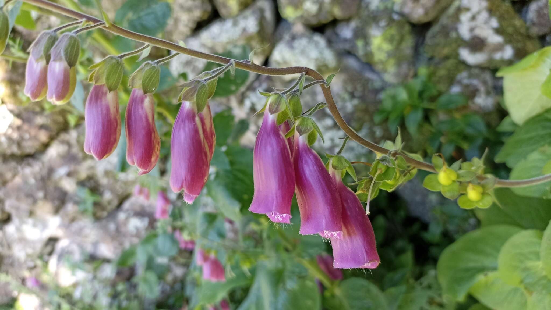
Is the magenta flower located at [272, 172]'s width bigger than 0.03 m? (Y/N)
N
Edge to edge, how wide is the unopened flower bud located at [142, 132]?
roughly 0.013 m
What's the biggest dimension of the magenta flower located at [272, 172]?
roughly 0.045 m
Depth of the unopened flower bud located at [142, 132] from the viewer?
roughly 0.171 m
